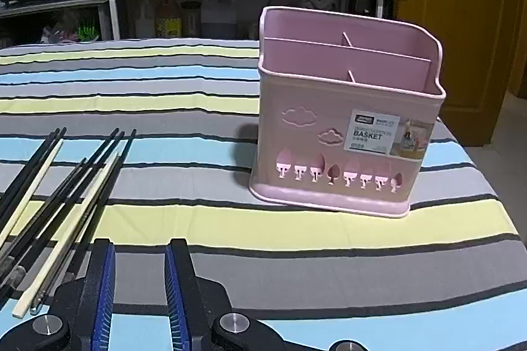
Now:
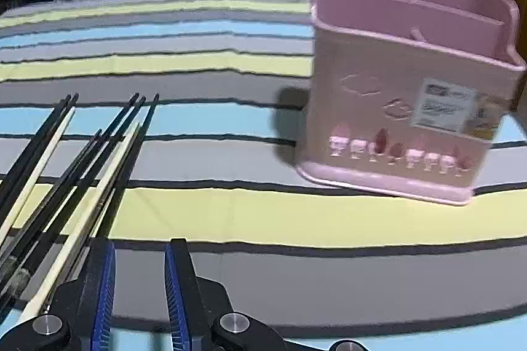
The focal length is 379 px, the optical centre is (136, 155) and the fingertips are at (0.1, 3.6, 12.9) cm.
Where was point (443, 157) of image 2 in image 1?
[376, 176]
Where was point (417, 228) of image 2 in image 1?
[353, 235]
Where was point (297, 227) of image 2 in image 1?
[248, 234]
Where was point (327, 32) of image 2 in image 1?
[271, 76]
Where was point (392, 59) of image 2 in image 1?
[326, 96]
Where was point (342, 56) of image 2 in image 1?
[283, 95]
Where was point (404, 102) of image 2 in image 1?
[336, 131]
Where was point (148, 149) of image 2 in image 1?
[126, 174]
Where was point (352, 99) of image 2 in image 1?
[292, 130]
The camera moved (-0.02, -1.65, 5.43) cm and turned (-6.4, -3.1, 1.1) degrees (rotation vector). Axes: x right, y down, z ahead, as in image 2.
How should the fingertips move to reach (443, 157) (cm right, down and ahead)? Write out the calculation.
Same point in image 1: (376, 176)
Lens distortion: too large to triangulate
Estimated depth: about 18.9 cm
Right of the camera: about 20.3 cm
Down from the camera: about 0.1 cm
Offset = (right, down, depth) - fingertips = (20.3, 0.1, 18.9) - (0.1, 3.6, 12.9) = (20.2, -3.5, 6.0) cm
Would the fingertips close on that exact spot? no
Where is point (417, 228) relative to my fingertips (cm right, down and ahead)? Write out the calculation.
Same point in image 1: (353, 235)
Lens distortion: too large to triangulate
Estimated depth: about 19.1 cm
Right of the camera: about 18.1 cm
Down from the camera: about 4.7 cm
Offset = (right, down, depth) - fingertips = (18.1, 4.7, 19.1) - (0.1, 3.6, 12.9) = (18.0, 1.1, 6.2) cm
Would the fingertips close on that exact spot? no
